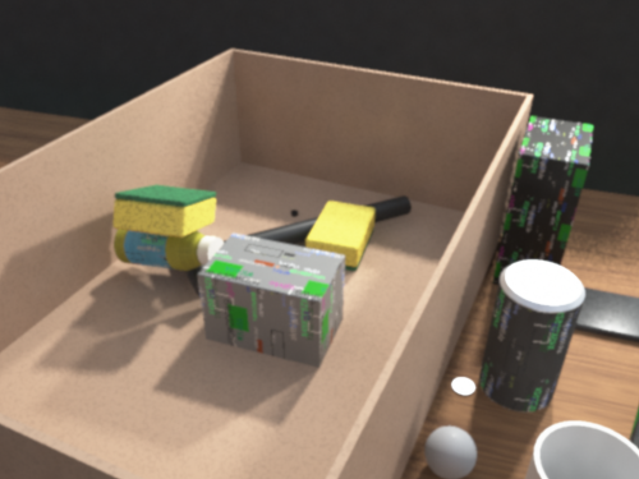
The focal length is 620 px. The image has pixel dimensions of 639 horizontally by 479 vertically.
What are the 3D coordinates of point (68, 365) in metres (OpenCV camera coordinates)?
(-0.237, 0.119, 0.586)

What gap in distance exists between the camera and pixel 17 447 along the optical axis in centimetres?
32.8

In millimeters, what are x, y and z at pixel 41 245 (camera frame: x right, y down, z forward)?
(-275, 6, 617)

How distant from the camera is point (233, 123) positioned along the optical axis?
2.933 ft

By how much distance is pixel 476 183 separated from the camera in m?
0.795

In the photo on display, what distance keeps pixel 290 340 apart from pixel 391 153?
34.5 cm

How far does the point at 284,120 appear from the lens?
0.871m

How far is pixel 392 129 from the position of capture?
80.6 cm

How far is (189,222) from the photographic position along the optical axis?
61.3 centimetres

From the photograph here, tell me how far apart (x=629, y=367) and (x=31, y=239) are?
0.586 m

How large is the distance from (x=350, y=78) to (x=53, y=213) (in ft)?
1.292

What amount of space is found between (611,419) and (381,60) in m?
0.625

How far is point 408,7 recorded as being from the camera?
0.911 meters

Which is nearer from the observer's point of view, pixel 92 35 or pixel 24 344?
pixel 24 344

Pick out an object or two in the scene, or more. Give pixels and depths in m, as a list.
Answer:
- box (272, 298): 0.556 m
- can (529, 335): 0.494 m
- sponge (164, 210): 0.596 m

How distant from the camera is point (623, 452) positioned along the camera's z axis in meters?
0.432
